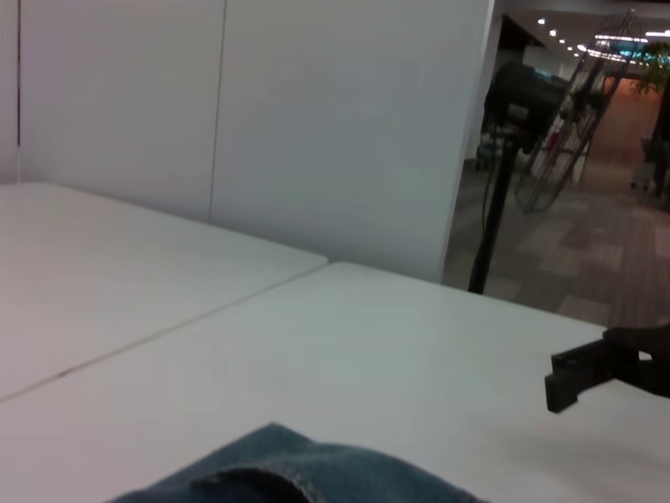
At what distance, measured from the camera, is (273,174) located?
3.157 feet

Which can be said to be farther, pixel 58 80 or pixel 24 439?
pixel 58 80

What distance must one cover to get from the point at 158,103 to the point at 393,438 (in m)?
0.740

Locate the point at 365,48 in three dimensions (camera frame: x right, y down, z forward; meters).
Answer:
(0.051, -0.282, 0.875)

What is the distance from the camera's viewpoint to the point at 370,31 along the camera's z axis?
0.868 m

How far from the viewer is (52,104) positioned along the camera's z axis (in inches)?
42.70

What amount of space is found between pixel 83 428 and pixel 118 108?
73.7 cm

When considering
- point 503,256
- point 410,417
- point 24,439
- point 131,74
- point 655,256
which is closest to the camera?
point 24,439

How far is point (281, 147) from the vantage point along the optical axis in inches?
37.37

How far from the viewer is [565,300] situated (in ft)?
8.766

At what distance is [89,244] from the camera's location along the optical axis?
31.81 inches

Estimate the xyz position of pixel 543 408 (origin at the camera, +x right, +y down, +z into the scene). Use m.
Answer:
(0.176, 0.125, 0.526)

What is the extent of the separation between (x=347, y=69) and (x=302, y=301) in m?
0.366

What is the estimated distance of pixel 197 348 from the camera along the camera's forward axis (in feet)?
1.810

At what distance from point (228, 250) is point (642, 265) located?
3.150 m

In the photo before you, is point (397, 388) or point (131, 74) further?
point (131, 74)

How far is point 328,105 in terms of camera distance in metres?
0.910

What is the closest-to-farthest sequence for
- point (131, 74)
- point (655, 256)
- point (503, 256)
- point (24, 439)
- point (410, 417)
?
point (24, 439) → point (410, 417) → point (131, 74) → point (503, 256) → point (655, 256)

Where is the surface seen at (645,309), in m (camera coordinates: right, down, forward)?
(1.316, 0.226, 2.677)

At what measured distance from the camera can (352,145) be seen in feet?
2.979

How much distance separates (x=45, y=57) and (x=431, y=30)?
2.128 ft

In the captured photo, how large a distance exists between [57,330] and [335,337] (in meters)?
0.248

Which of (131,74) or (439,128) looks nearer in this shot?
(439,128)
